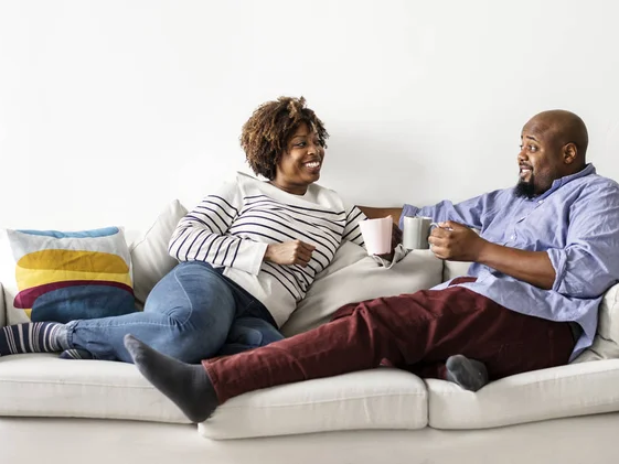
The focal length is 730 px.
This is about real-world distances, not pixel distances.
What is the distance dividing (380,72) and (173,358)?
1.46m

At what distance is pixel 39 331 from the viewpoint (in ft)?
7.12

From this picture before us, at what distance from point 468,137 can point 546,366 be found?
1.09 meters

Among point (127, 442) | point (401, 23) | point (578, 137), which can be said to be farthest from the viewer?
point (401, 23)

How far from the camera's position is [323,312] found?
2.40 meters

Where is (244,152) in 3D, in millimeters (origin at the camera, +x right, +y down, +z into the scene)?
(-248, -303, 2793)

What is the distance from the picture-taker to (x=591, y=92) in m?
2.83

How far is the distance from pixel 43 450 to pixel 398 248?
4.17ft

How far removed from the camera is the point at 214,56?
2.77m

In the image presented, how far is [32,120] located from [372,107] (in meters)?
1.29

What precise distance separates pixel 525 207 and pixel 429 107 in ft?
2.04

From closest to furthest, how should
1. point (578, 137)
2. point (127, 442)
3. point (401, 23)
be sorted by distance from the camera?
point (127, 442) < point (578, 137) < point (401, 23)

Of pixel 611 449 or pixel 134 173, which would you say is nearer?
pixel 611 449

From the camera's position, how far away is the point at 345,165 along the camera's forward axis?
112 inches

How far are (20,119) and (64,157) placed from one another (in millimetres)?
212

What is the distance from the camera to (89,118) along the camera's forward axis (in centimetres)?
279

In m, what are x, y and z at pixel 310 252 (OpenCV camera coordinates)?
(0.00, 0.07, 2.31)

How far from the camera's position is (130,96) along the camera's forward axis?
2.78 metres

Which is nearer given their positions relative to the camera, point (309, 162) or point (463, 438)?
point (463, 438)

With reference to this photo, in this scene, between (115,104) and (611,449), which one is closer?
(611,449)

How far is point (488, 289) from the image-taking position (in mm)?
2093

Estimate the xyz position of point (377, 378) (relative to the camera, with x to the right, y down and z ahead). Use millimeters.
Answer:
(181, 387, 1931)

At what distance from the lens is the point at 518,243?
2.31 m
